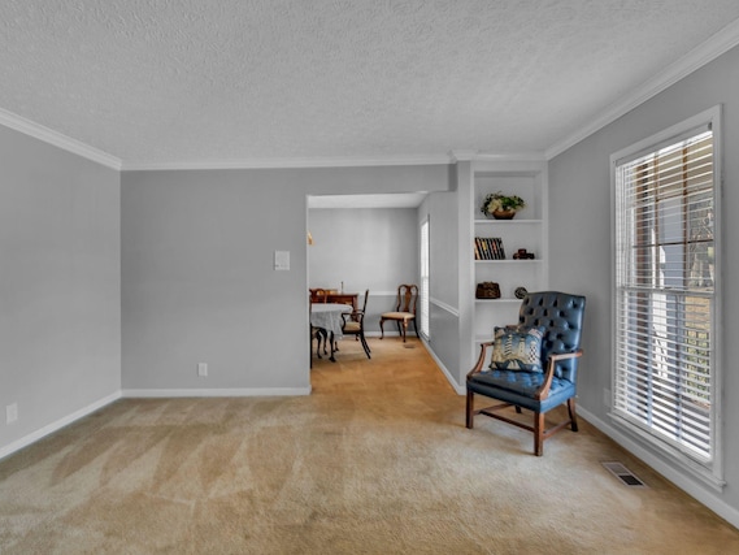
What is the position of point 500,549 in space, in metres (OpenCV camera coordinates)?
(0.64, 1.32, 1.84)

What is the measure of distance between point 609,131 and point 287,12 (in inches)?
101

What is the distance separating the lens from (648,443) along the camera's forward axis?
2.56 m

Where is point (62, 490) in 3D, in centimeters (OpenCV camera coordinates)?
(-190, 132, 238)

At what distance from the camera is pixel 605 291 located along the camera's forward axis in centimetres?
303

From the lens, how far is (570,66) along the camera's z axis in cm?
226

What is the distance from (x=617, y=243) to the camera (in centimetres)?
287

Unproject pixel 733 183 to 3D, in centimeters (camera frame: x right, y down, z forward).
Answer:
(190, -49, 196)

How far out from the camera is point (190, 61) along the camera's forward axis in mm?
2160

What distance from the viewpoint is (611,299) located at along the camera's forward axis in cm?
295

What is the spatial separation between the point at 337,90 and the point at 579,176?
2.28m

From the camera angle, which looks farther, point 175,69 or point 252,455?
point 252,455

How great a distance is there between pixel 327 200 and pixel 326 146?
3.21 m

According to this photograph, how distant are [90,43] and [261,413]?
3.00 metres

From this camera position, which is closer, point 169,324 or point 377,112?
point 377,112

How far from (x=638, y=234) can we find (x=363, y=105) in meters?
2.20

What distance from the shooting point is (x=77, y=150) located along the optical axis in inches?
137

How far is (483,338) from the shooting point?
4.12 meters

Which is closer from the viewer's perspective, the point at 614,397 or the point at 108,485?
the point at 108,485

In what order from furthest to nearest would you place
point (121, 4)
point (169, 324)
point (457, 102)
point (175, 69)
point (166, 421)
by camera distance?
1. point (169, 324)
2. point (166, 421)
3. point (457, 102)
4. point (175, 69)
5. point (121, 4)

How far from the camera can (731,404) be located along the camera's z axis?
1980 millimetres

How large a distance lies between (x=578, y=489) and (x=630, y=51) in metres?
2.58

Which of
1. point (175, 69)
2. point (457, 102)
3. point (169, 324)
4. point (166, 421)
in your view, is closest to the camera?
point (175, 69)
